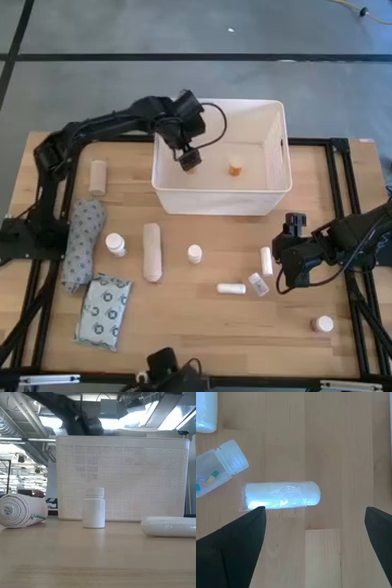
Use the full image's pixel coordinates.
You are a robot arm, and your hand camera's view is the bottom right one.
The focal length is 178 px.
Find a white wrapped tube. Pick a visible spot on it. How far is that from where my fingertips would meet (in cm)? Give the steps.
Where the fingertips would meet: pixel (314, 520), depth ≈ 10.9 cm
White wrapped tube: pixel (282, 495), depth ≈ 18.3 cm
Forward = object depth - fingertip depth = 18.3 - 10.9 = 7.4 cm
Right of the fingertips ≈ -2.6 cm
Down from the fingertips ≈ -1.3 cm
Total distance = √(forward² + right² + down²) = √(7.4² + (-2.6)² + (-1.3)²) = 8.0 cm
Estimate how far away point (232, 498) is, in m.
0.19
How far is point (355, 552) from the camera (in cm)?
21.6
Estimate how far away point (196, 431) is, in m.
0.19
